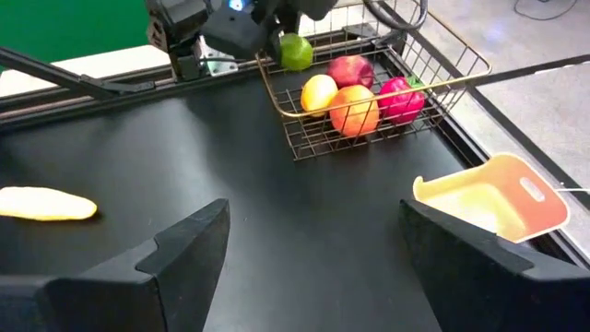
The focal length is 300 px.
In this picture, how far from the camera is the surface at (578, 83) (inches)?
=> ~71.6 inches
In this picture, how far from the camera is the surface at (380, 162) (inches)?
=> ~17.2 inches
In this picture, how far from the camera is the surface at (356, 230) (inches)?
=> ~14.7 inches
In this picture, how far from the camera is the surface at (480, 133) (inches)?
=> ~62.2 inches
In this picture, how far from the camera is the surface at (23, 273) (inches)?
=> ~13.6 inches
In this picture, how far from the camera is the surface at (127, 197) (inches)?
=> ~16.0 inches
